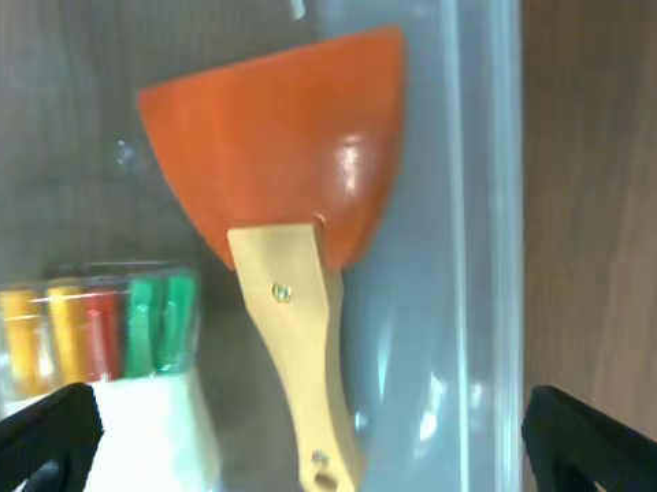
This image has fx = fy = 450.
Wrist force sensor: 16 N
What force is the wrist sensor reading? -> 16 N
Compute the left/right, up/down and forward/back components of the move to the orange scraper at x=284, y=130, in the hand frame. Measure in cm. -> 0.8 to the left; 4.5 up; 7.4 forward
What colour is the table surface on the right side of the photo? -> The surface on the right is brown.
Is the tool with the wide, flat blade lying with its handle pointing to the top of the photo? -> No, its handle points towards the bottom of the photo.
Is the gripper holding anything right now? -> No, the gripper's fingers are open and there is nothing held between them.
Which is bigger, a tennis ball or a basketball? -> A basketball
